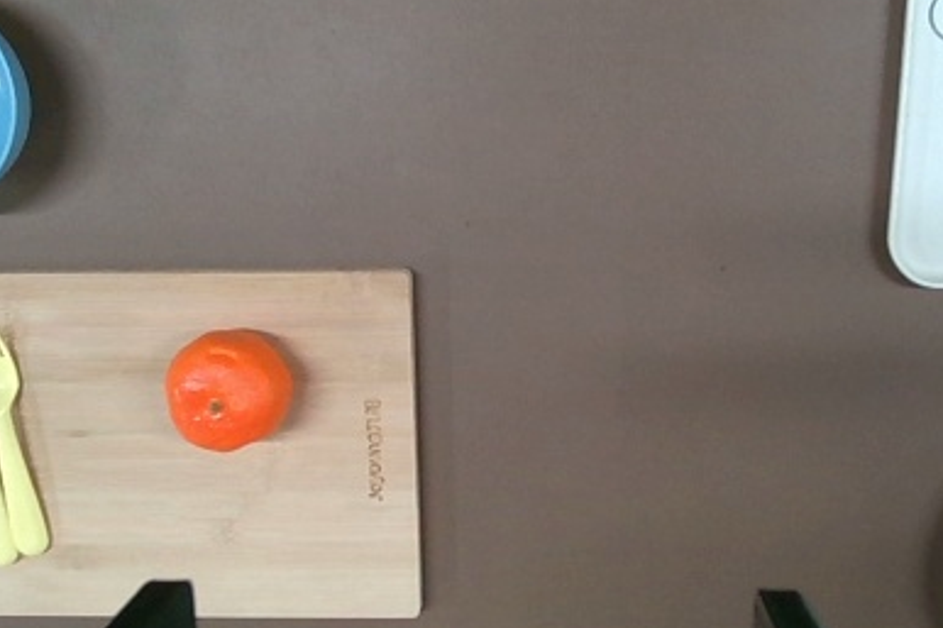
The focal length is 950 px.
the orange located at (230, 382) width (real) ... 7.2 cm.
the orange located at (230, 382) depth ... 56.2 cm.
